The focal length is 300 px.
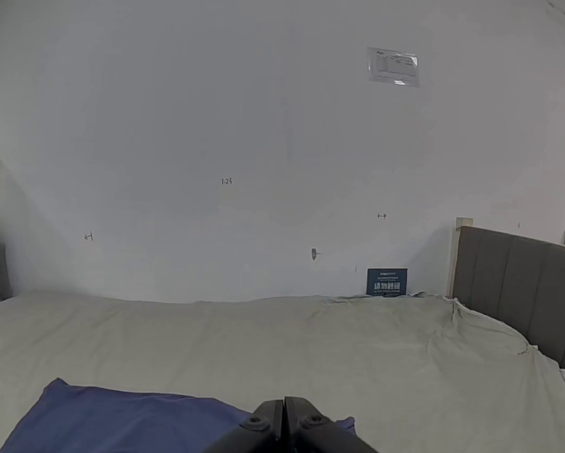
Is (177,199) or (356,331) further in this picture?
(177,199)

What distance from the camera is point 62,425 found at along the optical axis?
1.189 ft

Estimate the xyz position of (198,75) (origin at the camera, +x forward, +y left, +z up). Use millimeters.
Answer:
(1110, 340, 622)

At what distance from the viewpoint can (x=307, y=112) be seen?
1.128 metres

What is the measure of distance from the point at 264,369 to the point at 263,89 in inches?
39.25

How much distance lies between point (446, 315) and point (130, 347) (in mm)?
983

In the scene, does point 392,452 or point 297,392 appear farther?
point 297,392

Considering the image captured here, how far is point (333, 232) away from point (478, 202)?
2.249 feet

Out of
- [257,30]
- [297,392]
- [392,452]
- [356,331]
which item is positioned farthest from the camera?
[257,30]

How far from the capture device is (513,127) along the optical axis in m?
1.123

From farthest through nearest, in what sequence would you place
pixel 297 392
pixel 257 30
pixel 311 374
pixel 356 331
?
pixel 257 30 → pixel 356 331 → pixel 311 374 → pixel 297 392

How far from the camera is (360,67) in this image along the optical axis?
1.112m

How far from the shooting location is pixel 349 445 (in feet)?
0.211

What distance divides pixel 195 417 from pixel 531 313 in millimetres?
858

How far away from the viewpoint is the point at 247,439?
69mm

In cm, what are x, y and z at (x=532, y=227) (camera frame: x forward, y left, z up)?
(116.2, -124.7, 4.8)

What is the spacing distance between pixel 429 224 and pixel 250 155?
2.574 feet

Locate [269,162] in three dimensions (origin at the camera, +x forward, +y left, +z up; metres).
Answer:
(1.145, 0.049, 0.249)

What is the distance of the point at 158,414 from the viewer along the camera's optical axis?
0.436 metres

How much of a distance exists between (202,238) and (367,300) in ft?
2.256

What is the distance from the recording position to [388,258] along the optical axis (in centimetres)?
117.7

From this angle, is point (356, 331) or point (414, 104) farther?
point (414, 104)

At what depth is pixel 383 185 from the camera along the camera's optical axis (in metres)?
1.154
